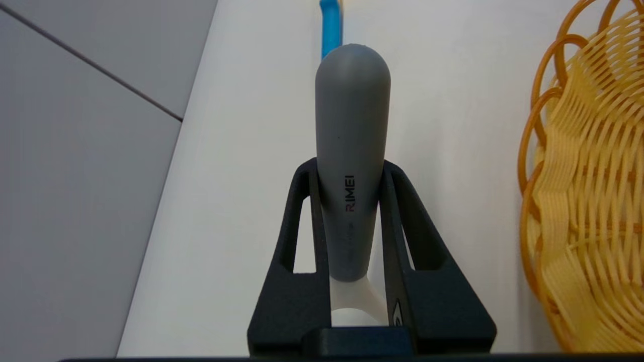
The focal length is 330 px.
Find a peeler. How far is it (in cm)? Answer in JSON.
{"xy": [351, 141], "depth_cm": 10.3}
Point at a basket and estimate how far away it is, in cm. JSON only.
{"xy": [588, 201], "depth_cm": 14.8}
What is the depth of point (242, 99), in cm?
28.2
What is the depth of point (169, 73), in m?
0.286
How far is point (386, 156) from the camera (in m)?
0.214
